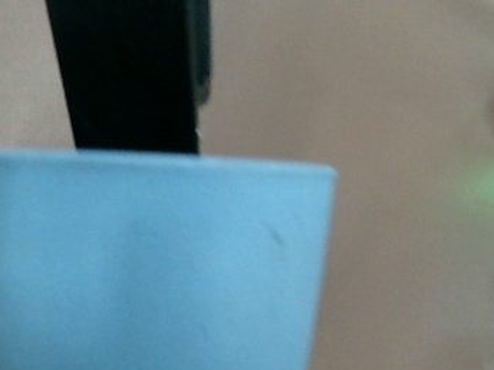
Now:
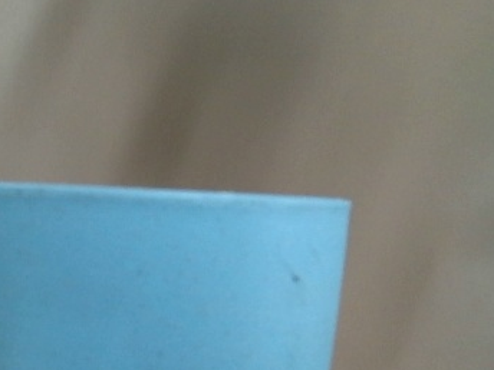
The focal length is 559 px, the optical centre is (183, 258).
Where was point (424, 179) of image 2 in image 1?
[361, 328]
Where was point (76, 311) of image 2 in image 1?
moved
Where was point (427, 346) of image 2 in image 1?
out of view
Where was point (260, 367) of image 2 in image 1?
moved
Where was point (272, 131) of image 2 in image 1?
hidden
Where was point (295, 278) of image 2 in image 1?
moved
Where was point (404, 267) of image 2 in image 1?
out of view
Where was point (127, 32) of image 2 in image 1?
hidden
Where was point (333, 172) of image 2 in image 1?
hidden
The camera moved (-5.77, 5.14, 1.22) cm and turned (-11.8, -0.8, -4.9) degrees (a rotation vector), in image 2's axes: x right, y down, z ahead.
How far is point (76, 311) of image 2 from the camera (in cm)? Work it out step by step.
Match in image 1: it moved, so can't triangulate
Estimated depth: about 8.1 cm
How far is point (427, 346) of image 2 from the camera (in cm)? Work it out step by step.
Match in image 1: out of view, so can't triangulate
Estimated depth: about 59.0 cm
